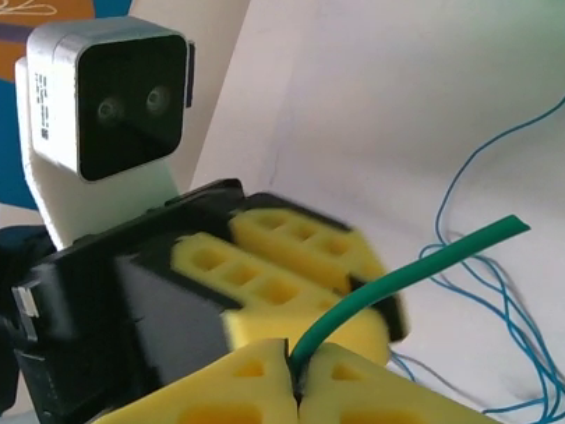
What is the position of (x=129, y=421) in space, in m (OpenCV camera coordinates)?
(-0.018, 0.025, 0.068)

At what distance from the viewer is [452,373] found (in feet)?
1.044

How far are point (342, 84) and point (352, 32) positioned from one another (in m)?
0.049

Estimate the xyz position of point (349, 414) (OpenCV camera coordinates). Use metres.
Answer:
(0.009, 0.026, 0.071)

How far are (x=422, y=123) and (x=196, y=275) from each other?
0.277 meters

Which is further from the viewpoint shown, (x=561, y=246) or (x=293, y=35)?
(x=293, y=35)

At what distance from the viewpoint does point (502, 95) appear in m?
0.327

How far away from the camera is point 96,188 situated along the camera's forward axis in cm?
18.0

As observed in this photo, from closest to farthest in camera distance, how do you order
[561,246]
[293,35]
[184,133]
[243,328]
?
[243,328]
[561,246]
[293,35]
[184,133]

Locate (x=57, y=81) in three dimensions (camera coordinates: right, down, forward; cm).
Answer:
(-6.1, -3.6, 14.8)

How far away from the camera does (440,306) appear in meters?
0.335

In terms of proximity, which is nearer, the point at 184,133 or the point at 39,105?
the point at 39,105

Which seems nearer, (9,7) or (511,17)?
(511,17)

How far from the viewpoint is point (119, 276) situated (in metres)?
0.163

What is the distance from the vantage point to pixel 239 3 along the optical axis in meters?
0.739

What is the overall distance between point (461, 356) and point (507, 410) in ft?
0.128

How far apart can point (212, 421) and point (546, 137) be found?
28.0 cm

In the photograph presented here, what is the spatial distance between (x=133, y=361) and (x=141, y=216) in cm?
4.5

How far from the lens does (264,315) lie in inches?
5.15

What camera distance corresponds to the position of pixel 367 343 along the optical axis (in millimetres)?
132

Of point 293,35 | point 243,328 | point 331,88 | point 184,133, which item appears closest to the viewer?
point 243,328

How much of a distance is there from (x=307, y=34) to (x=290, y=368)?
0.506 m

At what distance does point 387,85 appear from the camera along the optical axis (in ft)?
1.384
